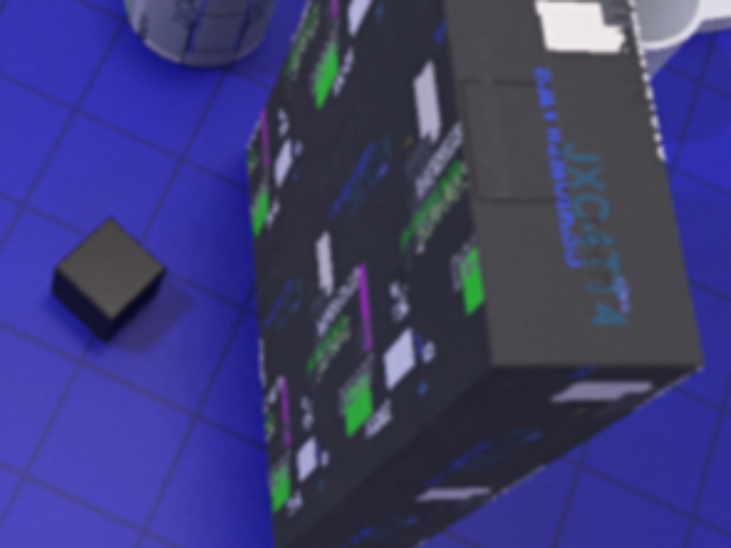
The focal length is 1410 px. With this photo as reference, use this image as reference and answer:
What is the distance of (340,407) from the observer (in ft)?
1.670

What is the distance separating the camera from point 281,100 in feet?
1.990

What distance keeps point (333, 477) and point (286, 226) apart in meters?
0.123

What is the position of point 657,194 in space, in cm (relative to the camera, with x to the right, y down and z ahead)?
(7.9, -2.2, 39.7)

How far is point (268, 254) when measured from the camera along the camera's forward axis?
0.629m

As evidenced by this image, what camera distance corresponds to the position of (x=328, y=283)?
1.729 feet

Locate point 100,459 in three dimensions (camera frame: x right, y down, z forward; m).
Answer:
(-0.115, 0.081, 0.608)

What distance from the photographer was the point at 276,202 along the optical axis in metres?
0.615

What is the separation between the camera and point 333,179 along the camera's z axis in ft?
1.709

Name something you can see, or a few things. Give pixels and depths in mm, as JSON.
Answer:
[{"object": "box", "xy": [462, 177], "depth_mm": 388}, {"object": "block", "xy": [107, 278], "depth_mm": 602}]

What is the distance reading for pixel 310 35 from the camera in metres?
0.555

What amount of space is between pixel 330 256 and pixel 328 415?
0.059 meters

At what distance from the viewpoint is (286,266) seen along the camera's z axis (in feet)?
1.952
